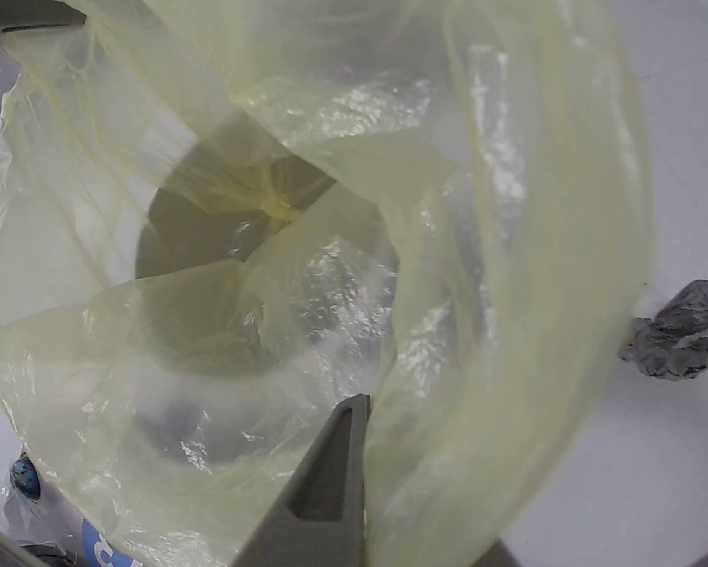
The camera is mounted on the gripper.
> What is the Euclidean distance between point x=571, y=463 and point x=596, y=431? In cm, please.
Roughly 4.9cm.
> If I drew a straight line from point x=621, y=391 to point x=541, y=500, how long would it be? In cm, please.
About 16.4cm, straight-line.
> Depth of point x=596, y=431 from the viewer? In cm, please.
About 31.3cm from the camera.
